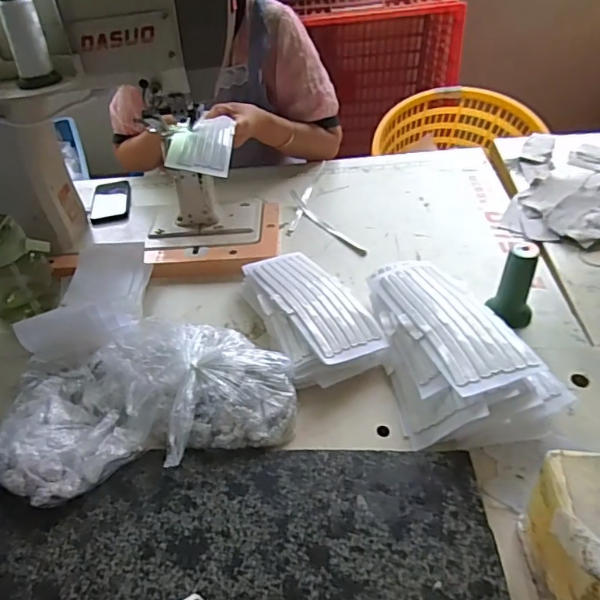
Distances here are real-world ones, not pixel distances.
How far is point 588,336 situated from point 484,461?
0.25 metres

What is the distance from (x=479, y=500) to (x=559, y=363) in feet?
0.78

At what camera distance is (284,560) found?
1.764 feet

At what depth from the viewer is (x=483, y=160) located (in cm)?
106.7

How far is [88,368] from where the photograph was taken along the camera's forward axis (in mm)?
661

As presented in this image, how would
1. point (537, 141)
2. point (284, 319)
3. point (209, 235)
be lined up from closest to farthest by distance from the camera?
1. point (284, 319)
2. point (209, 235)
3. point (537, 141)

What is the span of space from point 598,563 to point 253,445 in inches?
13.03

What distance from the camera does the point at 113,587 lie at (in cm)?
51.4

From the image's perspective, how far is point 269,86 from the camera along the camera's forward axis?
1010mm

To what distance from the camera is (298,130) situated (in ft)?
3.43

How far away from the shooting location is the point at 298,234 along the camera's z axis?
0.94m

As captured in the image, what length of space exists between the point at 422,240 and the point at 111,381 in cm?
56.2

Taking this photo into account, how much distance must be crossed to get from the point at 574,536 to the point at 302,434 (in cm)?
29.0

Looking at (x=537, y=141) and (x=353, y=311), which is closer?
(x=353, y=311)

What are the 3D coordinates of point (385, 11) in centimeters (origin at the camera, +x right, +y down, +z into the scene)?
(23.9, -84.6, 155.3)

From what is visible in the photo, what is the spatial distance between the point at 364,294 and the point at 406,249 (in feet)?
0.46

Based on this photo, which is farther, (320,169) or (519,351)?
(320,169)

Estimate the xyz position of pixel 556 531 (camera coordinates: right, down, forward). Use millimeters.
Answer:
(210, 194, 487)

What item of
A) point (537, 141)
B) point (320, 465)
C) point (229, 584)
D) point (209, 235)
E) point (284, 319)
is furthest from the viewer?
point (537, 141)

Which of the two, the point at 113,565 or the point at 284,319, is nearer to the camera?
the point at 113,565

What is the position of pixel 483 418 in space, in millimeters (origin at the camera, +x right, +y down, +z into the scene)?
(188, 125, 598)

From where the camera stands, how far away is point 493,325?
0.66 meters

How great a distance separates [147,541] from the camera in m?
0.55
